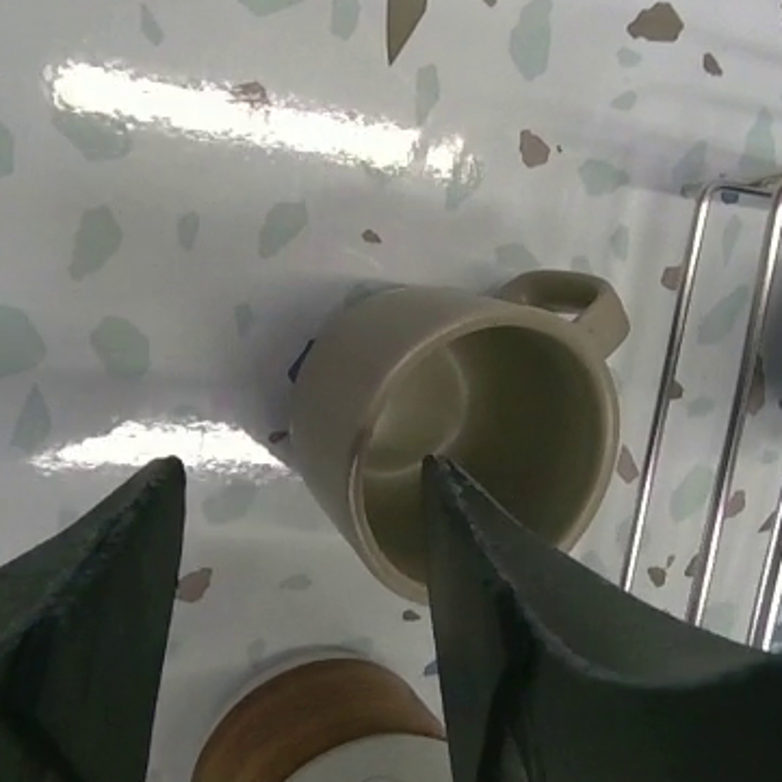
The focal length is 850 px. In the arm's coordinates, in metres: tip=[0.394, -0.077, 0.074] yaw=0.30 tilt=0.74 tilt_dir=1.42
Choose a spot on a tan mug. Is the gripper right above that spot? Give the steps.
Tan mug: pixel (479, 423)
Spot straight below the gripper: (218, 386)
Gap right in the picture: about 0.062 m
Gap up in the picture: about -0.011 m
Picture right, in the arm's axes = (cos(yaw), sin(yaw)) = (cos(0.30), sin(0.30)) = (0.955, 0.296)
Picture up, in the arm's axes = (-sin(yaw), cos(yaw)) = (-0.296, 0.955)
Move = gap right * picture right + gap up * picture up = 0.062 * (0.955, 0.296) + (-0.011) * (-0.296, 0.955) = (0.062, 0.008) m
Target = tip + move = (0.394, -0.077) + (0.062, 0.008) = (0.456, -0.069) m
Distance to move = sqrt(0.062^2 + 0.008^2) = 0.063 m
Lined up (within 0.02 m)? 0.063 >= 0.02, so no
